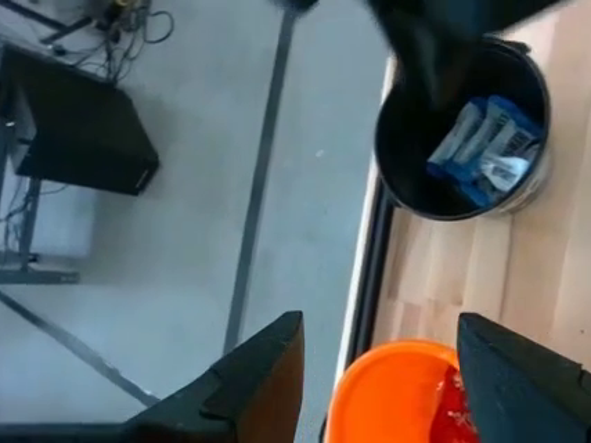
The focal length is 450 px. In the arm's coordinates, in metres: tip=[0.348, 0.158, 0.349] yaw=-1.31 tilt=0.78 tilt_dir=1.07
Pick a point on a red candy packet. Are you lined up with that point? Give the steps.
Red candy packet: at (453, 435)
Spot straight below the gripper: (589, 326)
Offset right in the image ≈ -0.114 m
Offset up in the image ≈ -0.099 m
Image right, in the arm's axes = (cos(yaw), sin(yaw)) = (cos(-1.31), sin(-1.31)) = (0.258, -0.966)
Image up, in the arm's axes = (-sin(yaw), cos(yaw)) = (0.966, 0.258)
Move = offset right × image right + offset up × image up = -0.114 × (0.258, -0.966) + (-0.099) × (0.966, 0.258) = (-0.125, 0.085) m
Target = tip + move = (0.348, 0.158) + (-0.125, 0.085) = (0.223, 0.243) m
Length of the move = √((-0.125)² + 0.085²) = 0.151 m
Lined up (within 0.02 m)? 0.151 ≥ 0.02, so no
